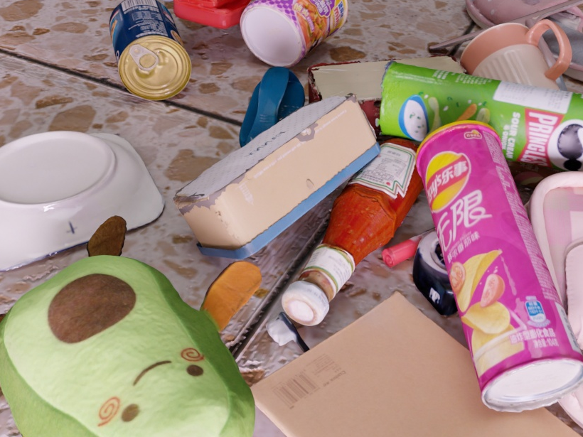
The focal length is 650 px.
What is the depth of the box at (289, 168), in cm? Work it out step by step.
Edge pixels: (194, 236), (365, 115)
Physical size ≈ 17.4 cm
Apparent size = √((365 − 194)² + (236 − 115)²) = 209 px
Distance from the camera = focal length × physical size ÷ apparent size = 650 × 17.4 ÷ 209 = 54.1 cm
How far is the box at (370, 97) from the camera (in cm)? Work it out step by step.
Edge pixels: (308, 81), (463, 72)
Physical size ≈ 16.2 cm
Apparent size = √((463 − 308)² + (81 − 72)²) = 155 px
Distance from the camera = focal length × physical size ÷ apparent size = 650 × 16.2 ÷ 155 = 67.9 cm
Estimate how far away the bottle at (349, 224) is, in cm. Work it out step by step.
Edge pixels: (416, 145), (289, 316)
Physical size ≈ 17.6 cm
Apparent size = √((416 − 289)² + (316 − 145)²) = 213 px
Distance from the camera = focal length × physical size ÷ apparent size = 650 × 17.6 ÷ 213 = 53.7 cm
